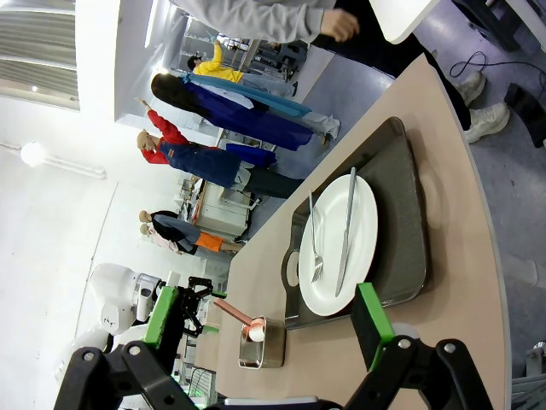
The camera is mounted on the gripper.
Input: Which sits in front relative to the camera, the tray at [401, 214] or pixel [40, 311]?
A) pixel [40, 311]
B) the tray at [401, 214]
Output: B
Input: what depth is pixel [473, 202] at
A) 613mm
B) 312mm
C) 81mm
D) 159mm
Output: B
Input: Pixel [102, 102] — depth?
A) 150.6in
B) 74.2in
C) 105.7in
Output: A
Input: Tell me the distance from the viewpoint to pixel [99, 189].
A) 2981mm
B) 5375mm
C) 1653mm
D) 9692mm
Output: B
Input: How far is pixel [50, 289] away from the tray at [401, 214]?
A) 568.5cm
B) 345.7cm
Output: A
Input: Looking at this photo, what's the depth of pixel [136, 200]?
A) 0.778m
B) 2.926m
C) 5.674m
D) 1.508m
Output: C
